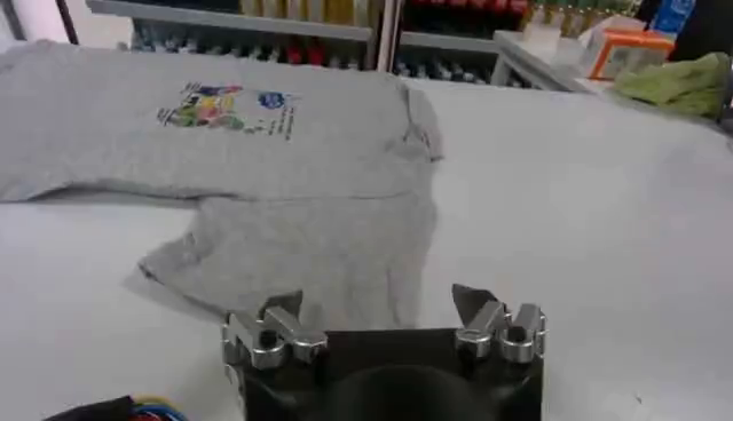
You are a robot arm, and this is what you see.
which one is more distant the surface at x=608, y=110 or the surface at x=709, y=252
(a) the surface at x=608, y=110
(b) the surface at x=709, y=252
a

Guess how far the surface at x=298, y=18 is from the lens.
(a) 213 centimetres
(b) 73 centimetres
(c) 125 centimetres
c

Give me the depth of the surface at x=711, y=310.
(a) 14 centimetres
(b) 28 centimetres
(c) 10 centimetres
(d) 20 centimetres
b

The surface at x=118, y=136 or the surface at x=336, y=42, farther from camera?
(a) the surface at x=118, y=136
(b) the surface at x=336, y=42
b

What's the distance from my viewpoint to the surface at x=502, y=134?
(a) 106 centimetres
(b) 50 centimetres
b

Can you estimate how far the surface at x=118, y=136 is from the surface at x=711, y=310?
(a) 111 centimetres
(b) 77 centimetres
(c) 37 centimetres
(d) 54 centimetres
d

